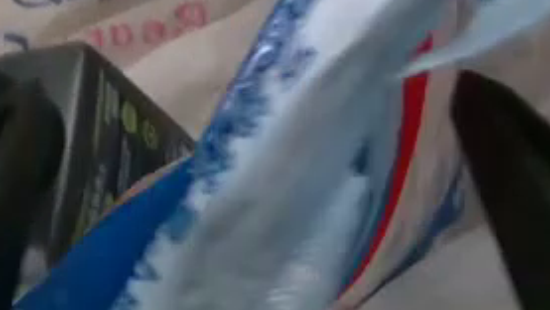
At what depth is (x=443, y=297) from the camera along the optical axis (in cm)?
18.7

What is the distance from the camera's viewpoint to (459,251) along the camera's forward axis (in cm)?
19.0

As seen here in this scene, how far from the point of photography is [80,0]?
267 millimetres

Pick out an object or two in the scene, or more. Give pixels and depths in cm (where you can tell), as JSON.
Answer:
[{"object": "blue-and-white packet", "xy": [356, 173]}, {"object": "pump bottle", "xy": [88, 124], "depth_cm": 14.7}]

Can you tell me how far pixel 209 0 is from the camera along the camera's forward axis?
0.857 feet

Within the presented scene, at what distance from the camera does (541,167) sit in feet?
0.326
